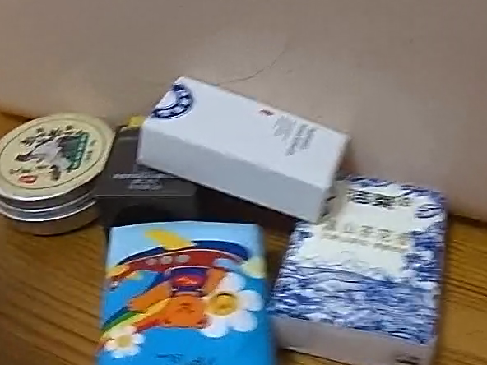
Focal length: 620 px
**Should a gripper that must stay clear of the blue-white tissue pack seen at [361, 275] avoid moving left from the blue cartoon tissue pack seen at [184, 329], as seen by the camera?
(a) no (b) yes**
a

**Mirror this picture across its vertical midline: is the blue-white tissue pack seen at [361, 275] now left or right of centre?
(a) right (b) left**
b

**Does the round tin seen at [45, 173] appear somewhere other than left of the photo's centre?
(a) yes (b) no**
b

